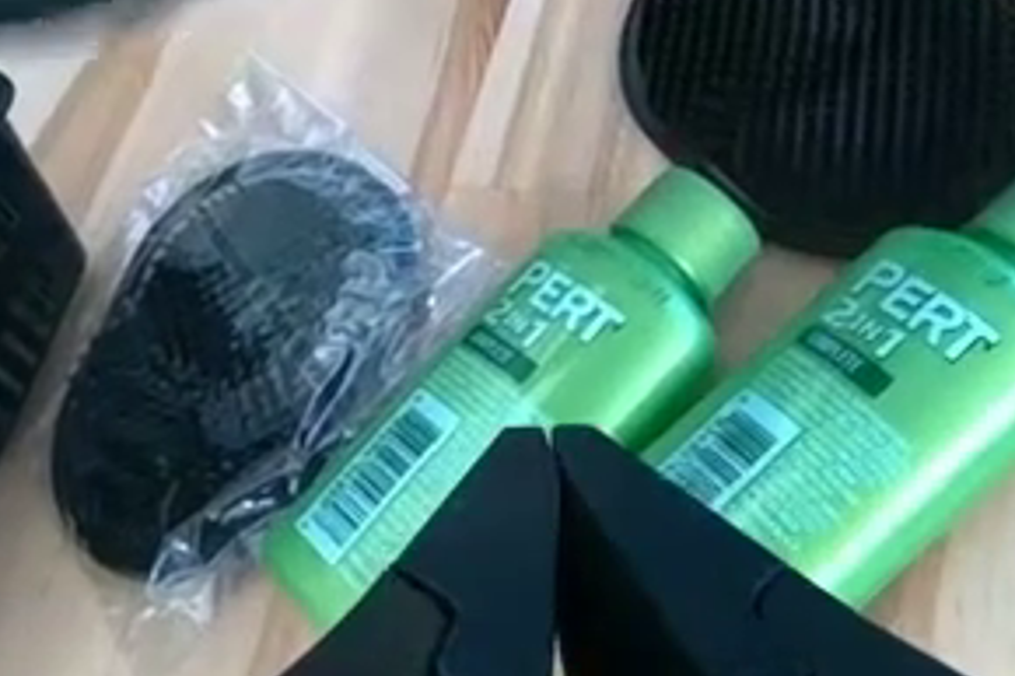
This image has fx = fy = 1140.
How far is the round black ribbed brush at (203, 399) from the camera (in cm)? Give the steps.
True size ≈ 9.4 cm
Edges: (97, 559), (359, 166)
Apparent size = √((359 - 97)² + (559 - 166)²) = 472 px
Depth = focal length · true size / apparent size = 1140 · 9.4 / 472 = 22.7 cm
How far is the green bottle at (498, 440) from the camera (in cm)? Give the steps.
True size ≈ 9.8 cm
Edges: (317, 622), (733, 206)
Apparent size = √((733 - 317)² + (622 - 206)²) = 588 px
Depth = focal length · true size / apparent size = 1140 · 9.8 / 588 = 19.0 cm
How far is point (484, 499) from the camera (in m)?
0.086
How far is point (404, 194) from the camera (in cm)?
23.7
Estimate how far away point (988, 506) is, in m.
0.173
